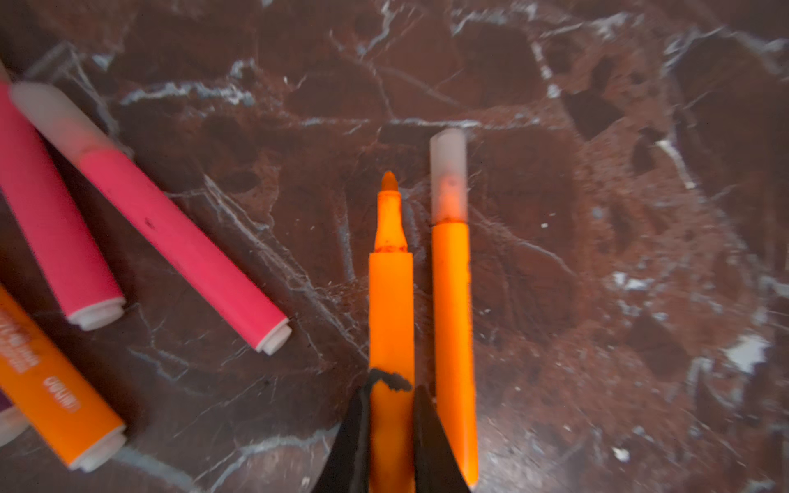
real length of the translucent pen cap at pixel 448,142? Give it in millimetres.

36

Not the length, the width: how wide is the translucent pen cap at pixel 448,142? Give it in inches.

0.6

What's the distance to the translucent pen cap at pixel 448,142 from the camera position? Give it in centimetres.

11.6

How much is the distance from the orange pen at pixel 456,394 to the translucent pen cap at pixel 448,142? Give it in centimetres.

9.4

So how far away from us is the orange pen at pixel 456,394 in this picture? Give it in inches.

4.2

